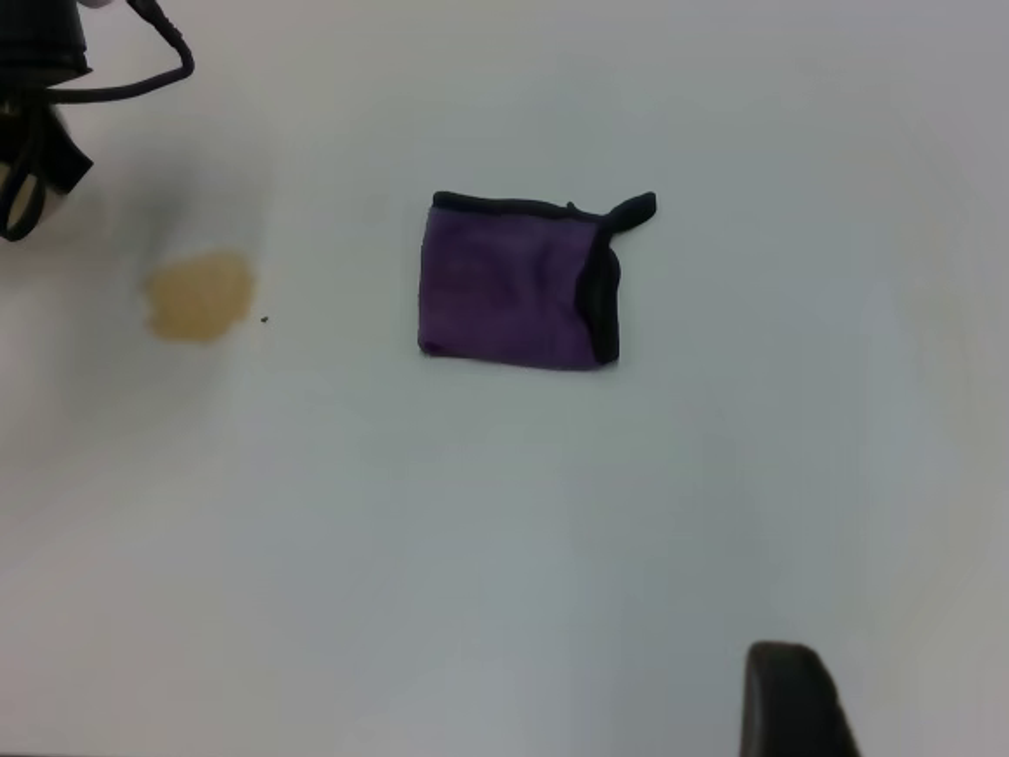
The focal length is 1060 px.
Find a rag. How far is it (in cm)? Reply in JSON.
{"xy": [514, 284], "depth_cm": 60.2}
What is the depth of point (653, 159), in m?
0.666
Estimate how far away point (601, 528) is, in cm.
53.5
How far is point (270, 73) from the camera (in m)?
0.698
